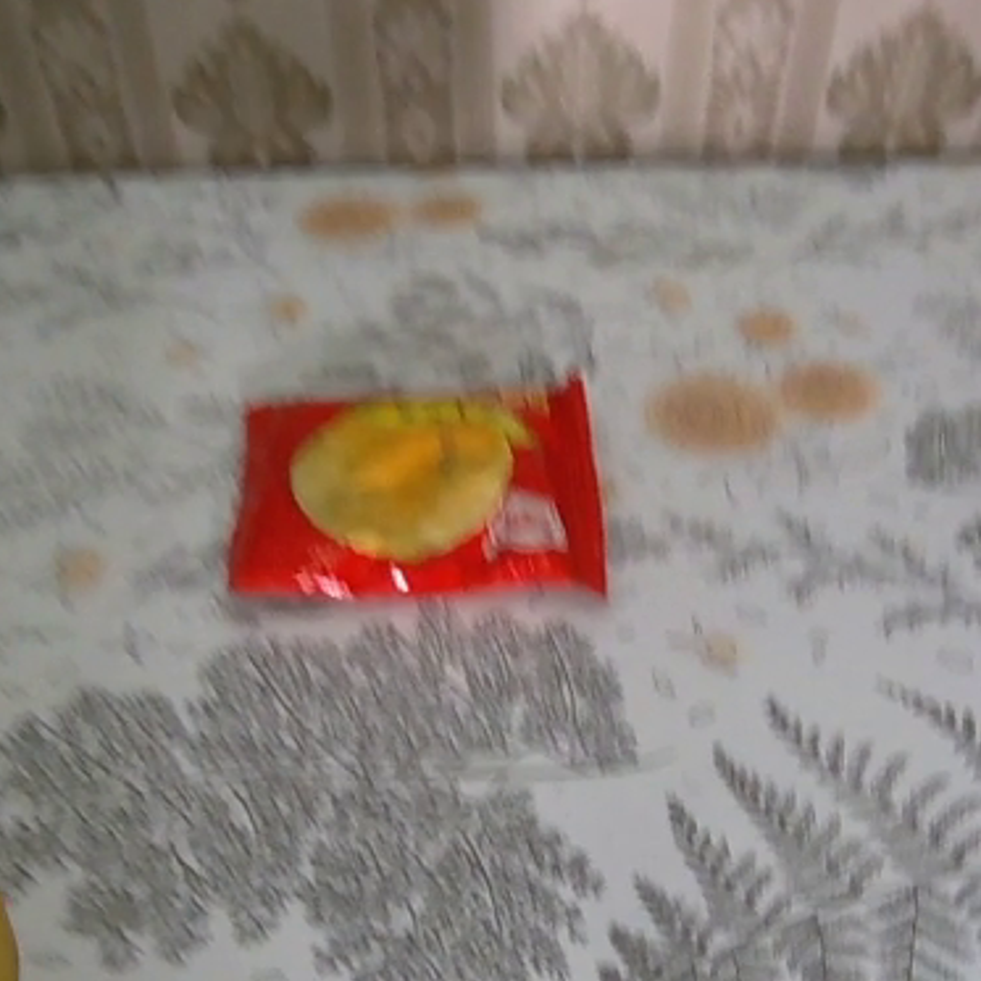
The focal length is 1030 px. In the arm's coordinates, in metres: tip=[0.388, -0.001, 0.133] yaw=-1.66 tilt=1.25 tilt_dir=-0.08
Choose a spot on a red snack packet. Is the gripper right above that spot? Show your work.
Red snack packet: at (416, 495)
Going straight down, the gripper lands: below the image
Offset right in the image ≈ -0.027 m
Offset up in the image ≈ 0.165 m
Image right, in the arm's axes = (cos(yaw), sin(yaw)) = (cos(-1.66), sin(-1.66)) = (-0.089, -0.996)
Image up, in the arm's axes = (-sin(yaw), cos(yaw)) = (0.996, -0.089)
Move = offset right × image right + offset up × image up = -0.027 × (-0.089, -0.996) + 0.165 × (0.996, -0.089) = (0.167, 0.012) m
New position = tip + move = (0.388, -0.001) + (0.167, 0.012) = (0.555, 0.011) m
Distance to move = √(0.167² + 0.012²) = 0.167 m
Lined up (within 0.02 m)? 0.167 ≥ 0.02, so no
